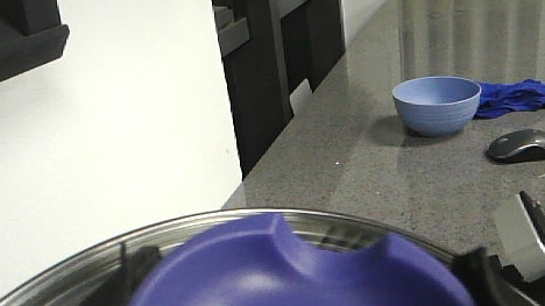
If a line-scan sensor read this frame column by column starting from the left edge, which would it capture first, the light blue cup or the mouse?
the light blue cup
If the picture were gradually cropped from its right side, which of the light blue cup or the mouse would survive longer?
the light blue cup
